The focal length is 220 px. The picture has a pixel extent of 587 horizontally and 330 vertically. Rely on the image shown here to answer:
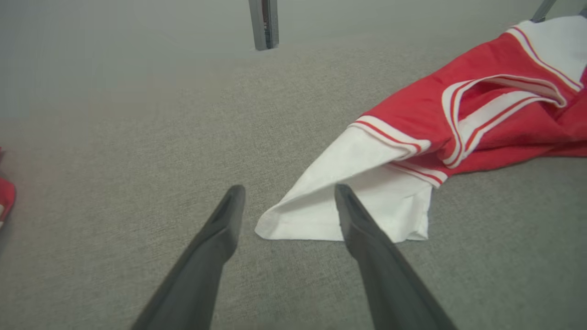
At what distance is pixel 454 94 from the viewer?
20.8 centimetres

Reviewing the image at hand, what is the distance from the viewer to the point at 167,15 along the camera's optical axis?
1.625 feet

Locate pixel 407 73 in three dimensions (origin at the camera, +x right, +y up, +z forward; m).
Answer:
(0.144, 0.130, 0.284)

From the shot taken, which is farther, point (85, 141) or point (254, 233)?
point (85, 141)

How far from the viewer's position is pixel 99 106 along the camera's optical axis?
0.933 feet

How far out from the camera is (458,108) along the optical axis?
0.214 metres

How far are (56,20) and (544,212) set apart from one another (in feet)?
2.720

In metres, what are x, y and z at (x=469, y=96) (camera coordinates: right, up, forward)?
(0.174, 0.079, 0.218)

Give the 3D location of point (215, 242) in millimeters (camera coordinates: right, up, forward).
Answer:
(-26, -22, 74)

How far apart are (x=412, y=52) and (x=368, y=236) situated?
1.161ft

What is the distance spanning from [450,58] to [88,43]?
2.364ft

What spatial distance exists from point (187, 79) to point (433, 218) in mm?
334

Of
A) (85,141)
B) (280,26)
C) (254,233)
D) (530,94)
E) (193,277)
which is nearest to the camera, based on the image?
(193,277)

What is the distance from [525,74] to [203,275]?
0.364m

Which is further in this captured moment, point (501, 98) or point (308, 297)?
point (501, 98)

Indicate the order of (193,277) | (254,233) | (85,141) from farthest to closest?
(85,141) → (254,233) → (193,277)

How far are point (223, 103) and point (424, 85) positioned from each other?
21.6 cm

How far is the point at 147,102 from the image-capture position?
0.277 m

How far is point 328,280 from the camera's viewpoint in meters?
0.152

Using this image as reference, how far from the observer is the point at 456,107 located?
0.196m

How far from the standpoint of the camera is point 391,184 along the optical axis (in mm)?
179

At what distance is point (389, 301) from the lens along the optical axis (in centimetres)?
5.7

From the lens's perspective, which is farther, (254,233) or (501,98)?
(501,98)
